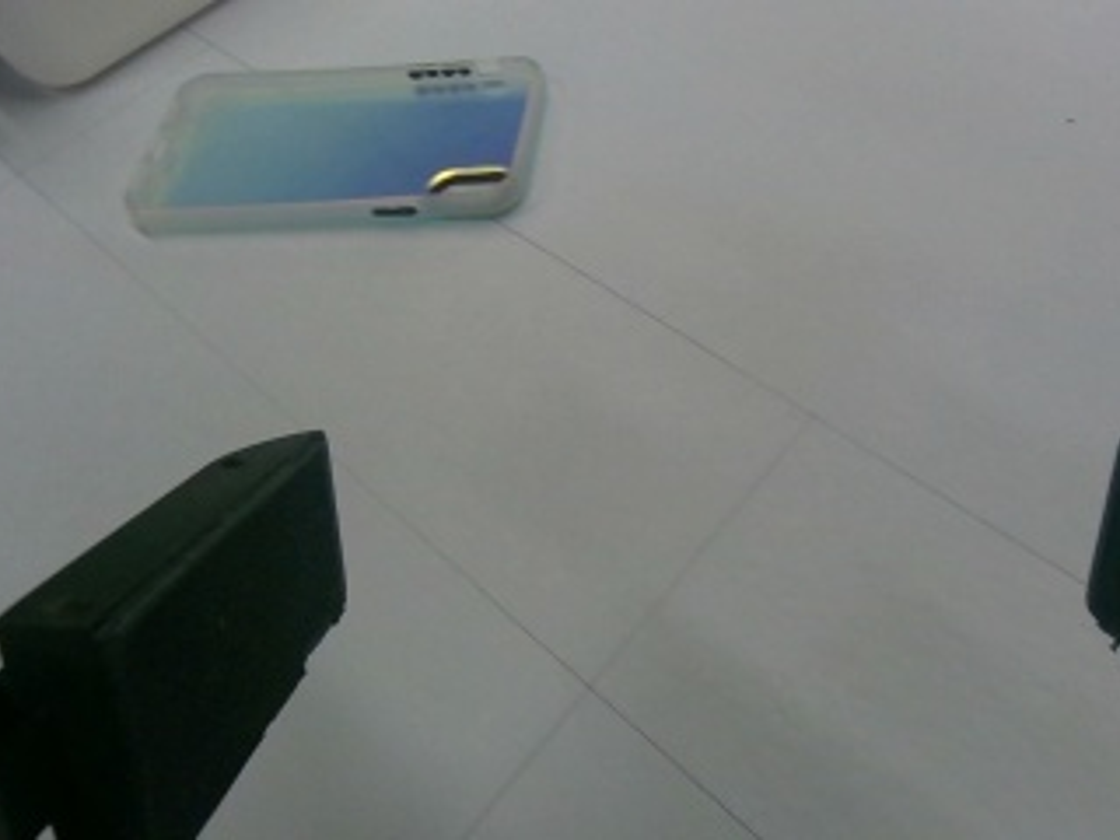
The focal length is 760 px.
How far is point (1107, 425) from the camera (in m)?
0.200
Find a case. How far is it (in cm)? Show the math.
Location: (341, 145)
Opposite edges: (146, 158), (537, 136)
Span in pixels = √((537 - 146)² + (158 - 136)²) = 392 px
True span ≈ 14.8 cm
Distance = focal length × true span / span in pixels = 760 × 14.8 / 392 = 28.7 cm
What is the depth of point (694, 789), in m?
0.170
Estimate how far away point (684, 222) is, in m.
0.249
